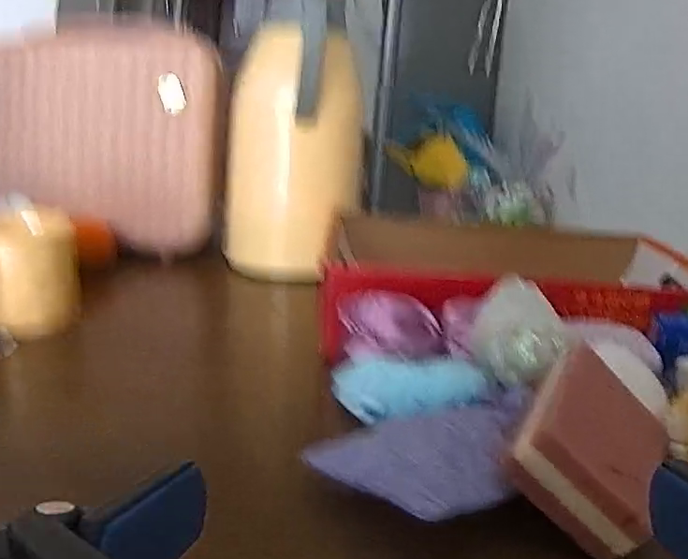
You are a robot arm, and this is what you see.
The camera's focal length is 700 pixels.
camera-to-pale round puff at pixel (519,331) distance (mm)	391
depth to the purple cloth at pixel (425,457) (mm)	297
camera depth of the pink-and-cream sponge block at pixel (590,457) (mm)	278
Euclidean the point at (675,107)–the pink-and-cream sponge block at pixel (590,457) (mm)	1437
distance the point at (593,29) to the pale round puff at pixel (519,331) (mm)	1918
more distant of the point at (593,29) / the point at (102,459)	point at (593,29)
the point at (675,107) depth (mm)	1461
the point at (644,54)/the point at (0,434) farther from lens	point at (644,54)
